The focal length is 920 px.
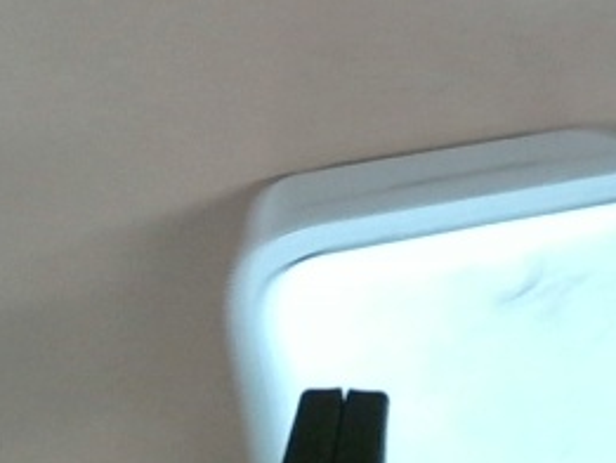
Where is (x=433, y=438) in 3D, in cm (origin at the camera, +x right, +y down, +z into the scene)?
(3.5, 5.6, 25.5)

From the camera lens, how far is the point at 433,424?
0.254 meters

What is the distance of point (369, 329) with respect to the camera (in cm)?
24.6

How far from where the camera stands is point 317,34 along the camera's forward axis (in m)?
0.344

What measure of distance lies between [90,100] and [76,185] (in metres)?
0.033

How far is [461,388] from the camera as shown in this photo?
0.826 feet

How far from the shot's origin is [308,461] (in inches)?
5.52

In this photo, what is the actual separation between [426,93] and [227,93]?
0.249 ft

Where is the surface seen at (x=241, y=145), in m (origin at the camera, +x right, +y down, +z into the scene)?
(-0.025, -0.033, 0.353)

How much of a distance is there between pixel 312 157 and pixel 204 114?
44mm

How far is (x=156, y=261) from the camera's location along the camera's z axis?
0.363 meters

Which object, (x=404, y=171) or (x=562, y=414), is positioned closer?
(x=562, y=414)

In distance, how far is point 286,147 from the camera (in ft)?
1.161

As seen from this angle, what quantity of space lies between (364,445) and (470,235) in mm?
105

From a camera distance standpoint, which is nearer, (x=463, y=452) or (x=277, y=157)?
(x=463, y=452)

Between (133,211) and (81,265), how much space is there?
2.9cm

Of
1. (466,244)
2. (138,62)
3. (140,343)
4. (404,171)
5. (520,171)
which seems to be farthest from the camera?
(140,343)

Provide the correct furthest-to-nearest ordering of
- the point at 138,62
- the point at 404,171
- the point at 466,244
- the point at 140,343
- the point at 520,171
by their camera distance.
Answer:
the point at 140,343 > the point at 138,62 > the point at 404,171 > the point at 520,171 > the point at 466,244

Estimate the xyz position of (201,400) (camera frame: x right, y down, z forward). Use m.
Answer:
(-0.041, 0.066, 0.376)

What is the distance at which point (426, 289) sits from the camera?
0.244m

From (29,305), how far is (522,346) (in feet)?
0.661

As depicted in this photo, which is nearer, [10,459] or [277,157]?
[277,157]

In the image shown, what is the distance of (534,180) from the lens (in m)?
0.246
